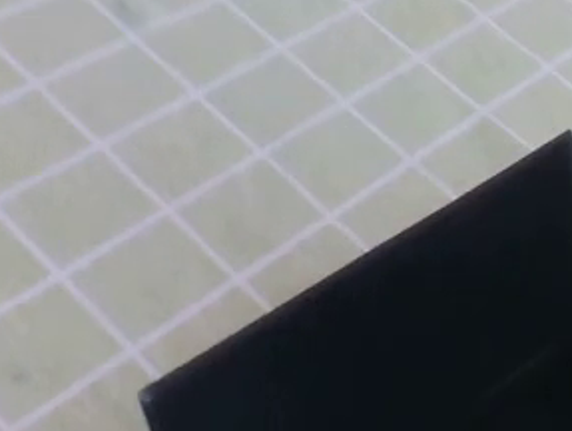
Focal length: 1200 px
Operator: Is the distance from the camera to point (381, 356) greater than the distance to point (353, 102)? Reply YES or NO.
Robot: NO
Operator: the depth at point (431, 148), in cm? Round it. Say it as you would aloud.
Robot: fifty-one centimetres
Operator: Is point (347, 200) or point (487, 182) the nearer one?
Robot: point (487, 182)
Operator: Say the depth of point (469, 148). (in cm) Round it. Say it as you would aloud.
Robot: fifty-one centimetres
